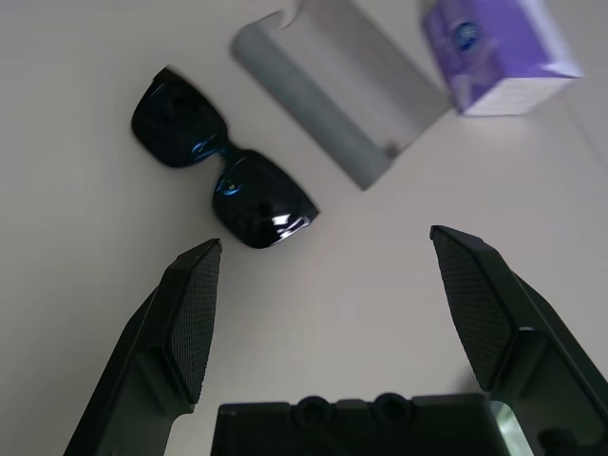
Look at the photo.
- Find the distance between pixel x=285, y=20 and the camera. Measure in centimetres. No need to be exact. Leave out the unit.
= 30
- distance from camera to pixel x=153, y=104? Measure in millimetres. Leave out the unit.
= 250
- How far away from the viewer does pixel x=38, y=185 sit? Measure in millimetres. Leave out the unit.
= 220
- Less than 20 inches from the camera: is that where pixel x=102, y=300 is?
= Yes
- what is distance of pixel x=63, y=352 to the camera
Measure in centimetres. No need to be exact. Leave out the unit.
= 19
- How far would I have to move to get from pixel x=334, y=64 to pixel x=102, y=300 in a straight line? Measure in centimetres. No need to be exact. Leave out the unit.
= 26
